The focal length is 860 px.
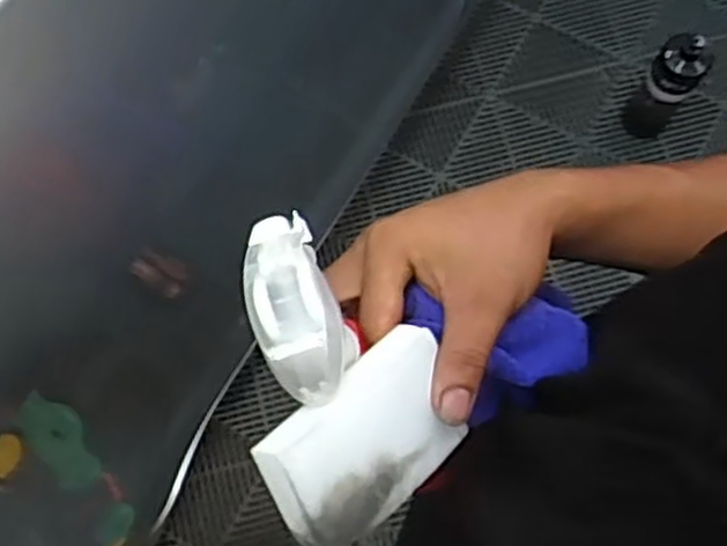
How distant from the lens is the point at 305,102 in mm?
1245

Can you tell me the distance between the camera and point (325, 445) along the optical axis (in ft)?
1.18

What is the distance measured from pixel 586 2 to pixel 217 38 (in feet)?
2.86

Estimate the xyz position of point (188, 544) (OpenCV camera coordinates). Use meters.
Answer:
(-0.286, 0.444, 1.393)

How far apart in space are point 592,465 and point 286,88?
998 mm

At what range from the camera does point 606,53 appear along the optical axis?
166.6 centimetres

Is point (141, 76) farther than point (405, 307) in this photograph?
Yes

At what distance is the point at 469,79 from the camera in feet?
5.37

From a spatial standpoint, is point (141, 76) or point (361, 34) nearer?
point (141, 76)

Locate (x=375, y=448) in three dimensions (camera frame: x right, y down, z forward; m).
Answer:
(0.005, 0.077, 0.378)

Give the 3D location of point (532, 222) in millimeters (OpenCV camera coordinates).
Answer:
(82, -25, 425)

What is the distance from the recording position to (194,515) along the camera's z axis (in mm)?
1399

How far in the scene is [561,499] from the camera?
312 millimetres

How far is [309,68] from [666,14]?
0.84 metres

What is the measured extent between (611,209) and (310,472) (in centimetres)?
20.8

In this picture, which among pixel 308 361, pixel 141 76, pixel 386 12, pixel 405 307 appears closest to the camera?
pixel 308 361

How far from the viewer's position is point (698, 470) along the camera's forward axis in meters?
0.25

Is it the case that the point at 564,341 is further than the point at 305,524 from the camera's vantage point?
Yes

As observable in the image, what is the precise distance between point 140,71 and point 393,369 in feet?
2.71

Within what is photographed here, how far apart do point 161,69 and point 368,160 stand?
0.38m

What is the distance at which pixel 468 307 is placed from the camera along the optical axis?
0.41m

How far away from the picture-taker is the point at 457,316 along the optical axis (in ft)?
1.33

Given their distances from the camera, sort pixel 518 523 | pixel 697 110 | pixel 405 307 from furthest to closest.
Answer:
pixel 697 110 → pixel 405 307 → pixel 518 523
